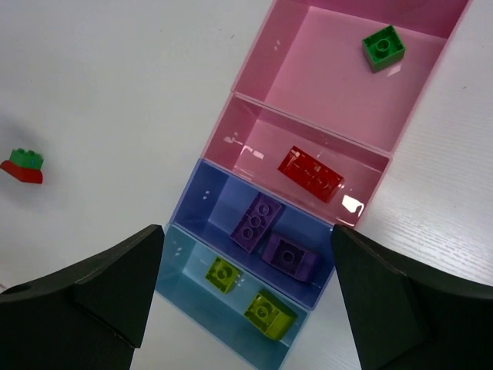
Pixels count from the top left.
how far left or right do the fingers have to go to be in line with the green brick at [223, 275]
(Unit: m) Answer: 0.029 m to the left to line up with the green brick at [223, 275].
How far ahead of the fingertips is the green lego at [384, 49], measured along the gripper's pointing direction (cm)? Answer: Close to 23.5 cm.
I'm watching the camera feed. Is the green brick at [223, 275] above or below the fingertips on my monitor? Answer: In the shot, the green brick at [223, 275] is below the fingertips.
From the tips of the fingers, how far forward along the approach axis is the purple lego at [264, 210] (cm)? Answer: 12.4 cm ahead.
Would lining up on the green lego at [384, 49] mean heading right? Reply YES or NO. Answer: YES
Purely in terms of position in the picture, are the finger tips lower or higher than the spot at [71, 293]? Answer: The finger tips are higher in the picture.
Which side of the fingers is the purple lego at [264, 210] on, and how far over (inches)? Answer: It's 0.7 in to the right.
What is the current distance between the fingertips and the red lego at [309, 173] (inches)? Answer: roughly 7.4 in
